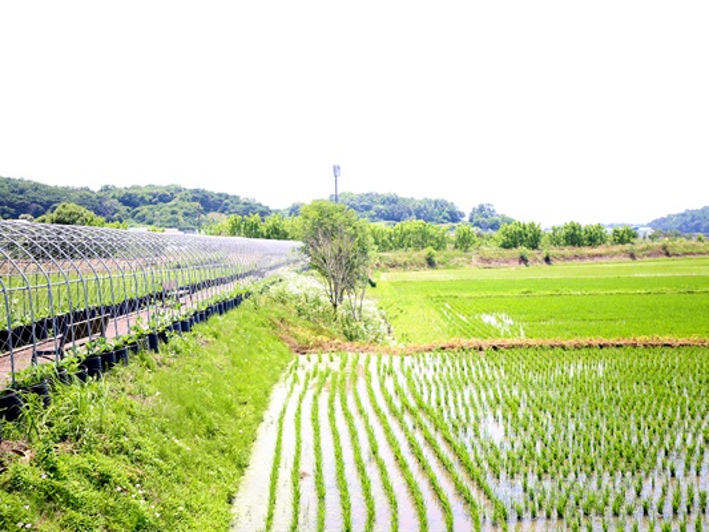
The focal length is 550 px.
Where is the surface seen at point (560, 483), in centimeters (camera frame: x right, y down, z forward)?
(352, 371, 937)

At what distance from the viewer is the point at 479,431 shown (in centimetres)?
1195

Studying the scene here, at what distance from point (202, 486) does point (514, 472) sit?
5.39 metres

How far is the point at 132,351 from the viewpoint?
11.9 meters

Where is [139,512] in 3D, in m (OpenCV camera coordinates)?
(-2.79, 3.19, 7.20)

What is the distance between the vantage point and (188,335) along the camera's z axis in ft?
48.5

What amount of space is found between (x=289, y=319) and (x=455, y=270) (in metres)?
51.2

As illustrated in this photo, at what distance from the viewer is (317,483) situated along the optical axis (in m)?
9.61

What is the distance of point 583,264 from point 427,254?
21196 mm

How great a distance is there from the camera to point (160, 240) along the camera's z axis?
1944cm

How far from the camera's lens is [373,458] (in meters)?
10.7

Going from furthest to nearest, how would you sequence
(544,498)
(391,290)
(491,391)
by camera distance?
(391,290)
(491,391)
(544,498)

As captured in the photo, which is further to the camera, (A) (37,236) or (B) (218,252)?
(B) (218,252)

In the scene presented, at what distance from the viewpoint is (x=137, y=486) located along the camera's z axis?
770cm

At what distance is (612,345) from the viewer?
20700 mm

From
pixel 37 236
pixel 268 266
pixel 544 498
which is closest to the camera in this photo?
pixel 544 498

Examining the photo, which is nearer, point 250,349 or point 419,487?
point 419,487

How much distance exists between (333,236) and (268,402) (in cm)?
1727

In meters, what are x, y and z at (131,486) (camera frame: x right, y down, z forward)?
(-3.04, 3.00, 7.58)

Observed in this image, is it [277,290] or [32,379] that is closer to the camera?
[32,379]

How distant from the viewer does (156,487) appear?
8.10 m

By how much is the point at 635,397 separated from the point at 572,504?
6505 millimetres

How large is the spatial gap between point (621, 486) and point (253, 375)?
9.51 m
